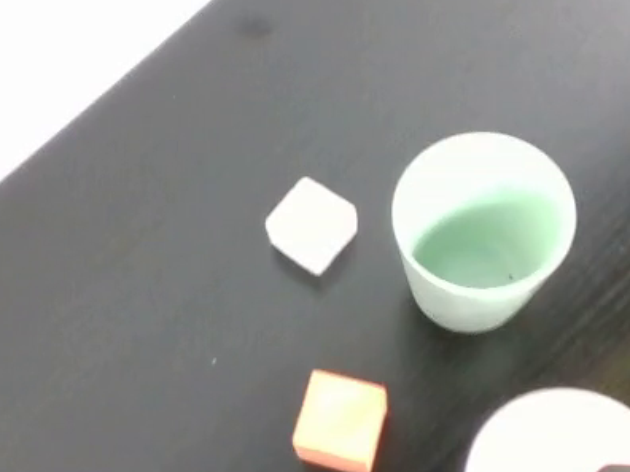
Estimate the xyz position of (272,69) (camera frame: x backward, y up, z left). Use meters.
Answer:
(-0.606, 0.103, 0.026)

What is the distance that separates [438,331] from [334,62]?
18.8 centimetres

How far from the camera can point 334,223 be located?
529mm

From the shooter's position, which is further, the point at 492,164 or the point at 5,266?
the point at 5,266

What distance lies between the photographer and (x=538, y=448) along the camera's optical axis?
13.70 inches

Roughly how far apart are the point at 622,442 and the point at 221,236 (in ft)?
0.88

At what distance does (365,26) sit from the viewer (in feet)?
2.02

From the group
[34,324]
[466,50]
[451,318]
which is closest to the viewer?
[451,318]

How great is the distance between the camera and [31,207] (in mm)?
571

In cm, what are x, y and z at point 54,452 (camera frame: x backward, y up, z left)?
(-50.1, -11.4, 13.6)

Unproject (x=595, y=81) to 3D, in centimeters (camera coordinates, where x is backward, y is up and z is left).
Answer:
(-58.2, 9.0, -16.5)

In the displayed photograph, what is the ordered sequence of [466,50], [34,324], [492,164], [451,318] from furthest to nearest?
[466,50] > [34,324] > [451,318] > [492,164]

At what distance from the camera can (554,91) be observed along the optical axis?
1.907 ft

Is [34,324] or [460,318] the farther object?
[34,324]

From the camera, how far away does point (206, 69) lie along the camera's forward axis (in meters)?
0.61

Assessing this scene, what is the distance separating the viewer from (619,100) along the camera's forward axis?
574 mm

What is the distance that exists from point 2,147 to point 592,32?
360 millimetres

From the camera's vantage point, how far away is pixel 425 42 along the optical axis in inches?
23.85

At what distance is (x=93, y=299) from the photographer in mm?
541

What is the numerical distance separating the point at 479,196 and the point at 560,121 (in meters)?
0.12

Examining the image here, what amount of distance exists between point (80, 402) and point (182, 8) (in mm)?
266

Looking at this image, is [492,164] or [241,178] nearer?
[492,164]

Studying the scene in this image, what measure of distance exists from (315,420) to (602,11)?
0.32 m
